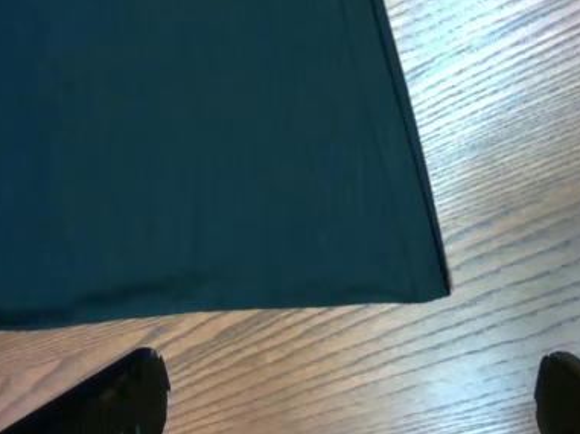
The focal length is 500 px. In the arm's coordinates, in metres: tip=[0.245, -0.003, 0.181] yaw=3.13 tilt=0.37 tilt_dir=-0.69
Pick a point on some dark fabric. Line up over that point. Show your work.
Dark fabric: pixel (146, 153)
Where the gripper would land: (452, 193)
Offset right in the picture: about -0.205 m
Offset up in the picture: about 0.015 m
Picture right, in the arm's axes = (cos(yaw), sin(yaw)) = (cos(3.13), sin(3.13)) = (-1.000, 0.012)
Picture up, in the arm's axes = (-sin(yaw), cos(yaw)) = (-0.012, -1.000)
Move = offset right * picture right + offset up * picture up = -0.205 * (-1.000, 0.012) + 0.015 * (-0.012, -1.000) = (0.205, -0.017) m
New position = tip + move = (0.245, -0.003) + (0.205, -0.017) = (0.450, -0.020) m
Distance to move = sqrt(0.205^2 + (-0.017)^2) = 0.206 m
Lined up before the move (within 0.02 m)? 0.206 >= 0.02, so no
